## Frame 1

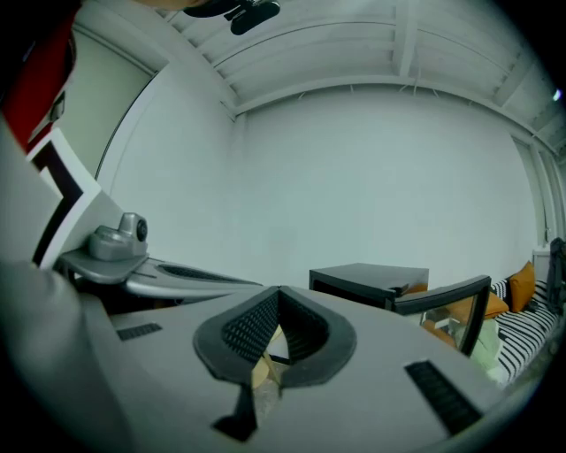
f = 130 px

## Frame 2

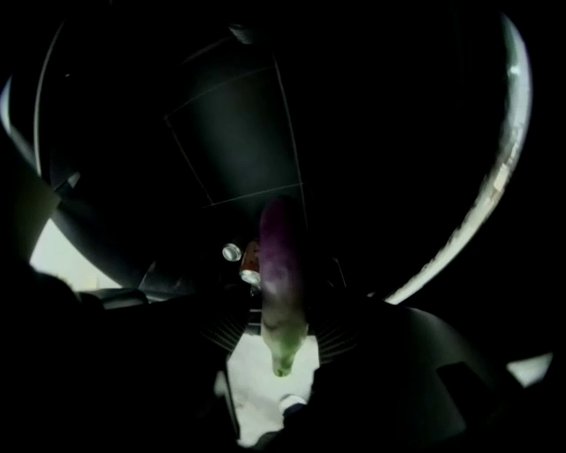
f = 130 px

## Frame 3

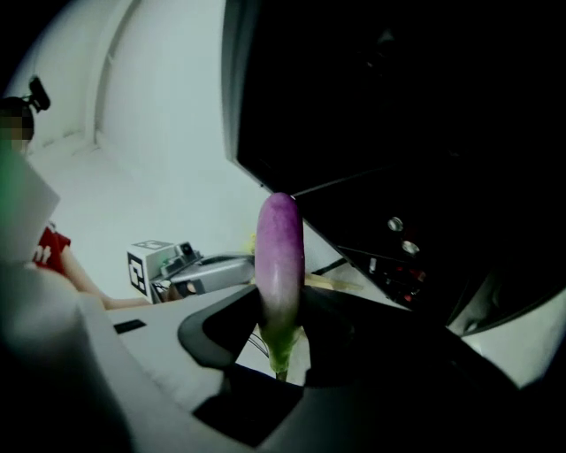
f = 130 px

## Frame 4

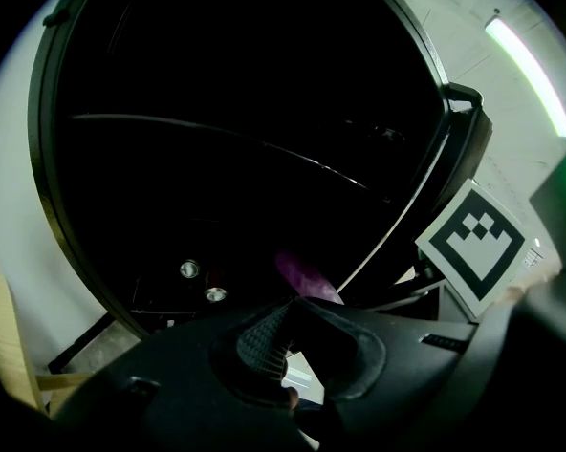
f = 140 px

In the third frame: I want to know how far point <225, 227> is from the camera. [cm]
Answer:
101.3 cm
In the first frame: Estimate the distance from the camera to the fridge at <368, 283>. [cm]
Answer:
34.1 cm
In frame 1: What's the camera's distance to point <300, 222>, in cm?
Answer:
104.7 cm
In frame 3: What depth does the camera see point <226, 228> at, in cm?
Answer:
101.9 cm
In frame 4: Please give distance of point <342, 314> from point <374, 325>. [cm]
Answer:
1.9 cm
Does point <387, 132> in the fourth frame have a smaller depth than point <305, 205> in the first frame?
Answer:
yep
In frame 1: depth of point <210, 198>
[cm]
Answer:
109.9 cm
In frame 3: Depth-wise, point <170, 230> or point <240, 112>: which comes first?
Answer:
point <240, 112>
